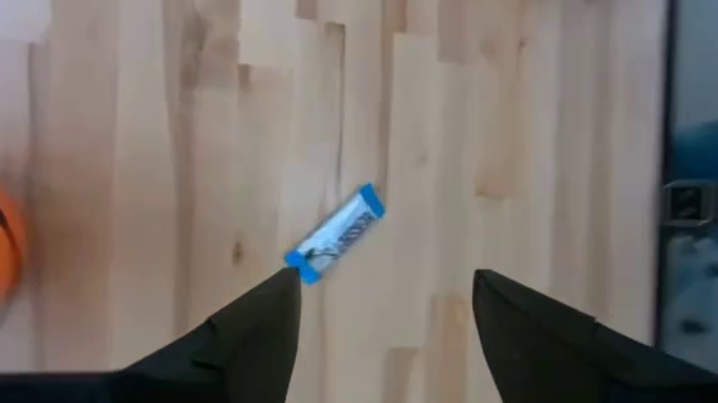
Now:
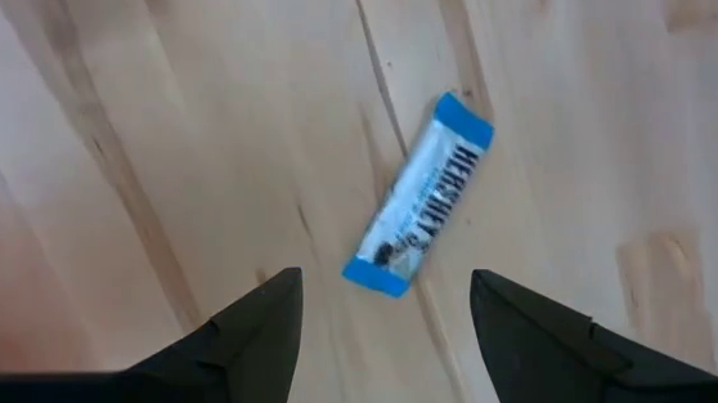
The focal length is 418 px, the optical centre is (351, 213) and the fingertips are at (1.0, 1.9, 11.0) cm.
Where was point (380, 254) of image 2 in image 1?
[309, 253]
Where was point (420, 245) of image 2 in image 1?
[332, 256]
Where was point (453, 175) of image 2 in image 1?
[359, 224]
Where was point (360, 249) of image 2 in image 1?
[300, 246]
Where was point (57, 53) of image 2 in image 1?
[180, 84]
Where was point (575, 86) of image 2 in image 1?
[428, 206]
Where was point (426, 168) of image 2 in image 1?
[347, 216]
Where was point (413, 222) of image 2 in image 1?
[332, 241]
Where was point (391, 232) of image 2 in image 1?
[319, 243]
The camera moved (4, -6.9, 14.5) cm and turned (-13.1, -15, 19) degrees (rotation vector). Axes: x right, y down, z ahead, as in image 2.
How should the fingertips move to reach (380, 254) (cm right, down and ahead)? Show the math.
Match in image 1: (309, 253)
Lens distortion: small
Corrected for the turn = (309, 253) rotated by (13.1, 15, -19) degrees = (417, 151)
Shift in y = 151 - 254 = -103 px
Pixels from centre = 151 - 213 = -62 px
Depth = (focal length × move down - pixels from centre × move ahead) / shift = (418 × (-6.9) - (-62) × 14.5) / (-103) = (-2884.2 - (-899)) / (-103) = -1985.2 / (-103) = 19.3 cm
Right of the camera = (x - centre x) × depth / focal length = (380 - 351) × 19.3 / 418 = 1.3 cm
Down from the camera = (y - centre y) × depth / focal length = (254 - 213) × 19.3 / 418 = 1.9 cm
Offset = (right, down, depth) - fingertips = (1.3, 1.9, 19.3) - (1.0, 1.9, 11.0) = (0.3, 0.0, 8.3) cm
Between the fingers? no
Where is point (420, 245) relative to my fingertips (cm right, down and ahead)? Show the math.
Match in image 1: (332, 256)
Lens distortion: small
Corrected for the turn = (332, 256) rotated by (13.1, 15, -19) degrees = (441, 146)
Shift in y = 146 - 245 = -99 px
Pixels from centre = 146 - 213 = -67 px
Depth = (focal length × move down - pixels from centre × move ahead) / shift = (418 × (-6.9) - (-67) × 14.5) / (-99) = (-2884.2 - (-971.5)) / (-99) = -1912.7 / (-99) = 19.3 cm
Right of the camera = (x - centre x) × depth / focal length = (420 - 351) × 19.3 / 418 = 3.2 cm
Down from the camera = (y - centre y) × depth / focal length = (245 - 213) × 19.3 / 418 = 1.5 cm
Offset = (right, down, depth) - fingertips = (3.2, 1.5, 19.3) - (1.0, 1.9, 11.0) = (2.2, -0.4, 8.3) cm
Between the fingers? no
